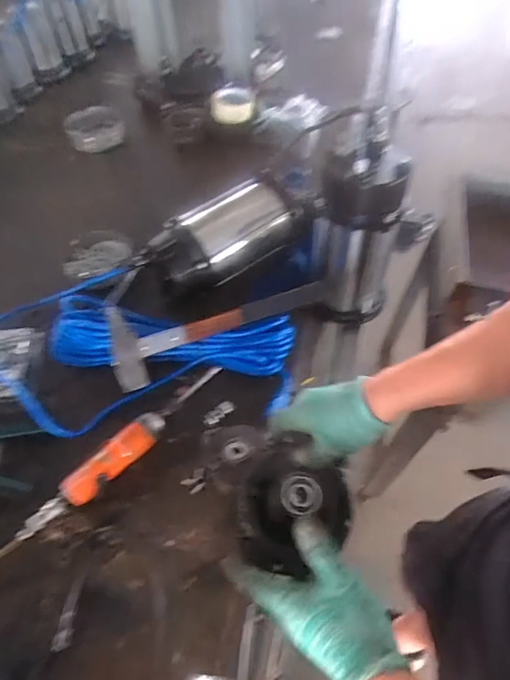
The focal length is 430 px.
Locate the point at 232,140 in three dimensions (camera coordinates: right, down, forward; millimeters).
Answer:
(-58, -518, 1120)

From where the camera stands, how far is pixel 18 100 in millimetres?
1170

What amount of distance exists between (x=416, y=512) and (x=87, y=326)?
115.0cm

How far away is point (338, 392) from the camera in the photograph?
480 millimetres

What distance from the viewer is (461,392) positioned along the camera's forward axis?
1.417 ft

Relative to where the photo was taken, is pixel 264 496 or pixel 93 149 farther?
pixel 93 149

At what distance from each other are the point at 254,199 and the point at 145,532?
55.6cm

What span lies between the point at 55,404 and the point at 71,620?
277 mm

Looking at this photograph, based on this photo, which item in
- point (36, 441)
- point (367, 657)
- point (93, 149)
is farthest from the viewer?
point (93, 149)

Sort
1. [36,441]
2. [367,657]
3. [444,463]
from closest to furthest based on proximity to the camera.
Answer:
[367,657]
[36,441]
[444,463]

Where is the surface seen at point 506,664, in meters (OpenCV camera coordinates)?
(0.187, 0.242, 0.322)

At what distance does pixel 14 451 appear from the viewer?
59.2 centimetres

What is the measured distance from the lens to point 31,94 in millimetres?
1198

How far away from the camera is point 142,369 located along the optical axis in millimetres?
632

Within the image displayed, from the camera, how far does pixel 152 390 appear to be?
0.645 meters

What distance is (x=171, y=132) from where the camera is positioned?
43.02 inches

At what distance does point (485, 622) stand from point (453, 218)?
3.160 feet

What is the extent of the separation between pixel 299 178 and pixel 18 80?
91.5 centimetres

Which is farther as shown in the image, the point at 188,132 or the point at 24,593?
the point at 188,132

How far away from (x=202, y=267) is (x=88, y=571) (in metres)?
0.441

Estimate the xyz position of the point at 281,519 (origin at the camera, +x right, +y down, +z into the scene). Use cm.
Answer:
(3.0, 20.4, 49.2)

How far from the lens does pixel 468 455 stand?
122.2cm

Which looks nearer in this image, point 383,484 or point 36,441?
point 36,441
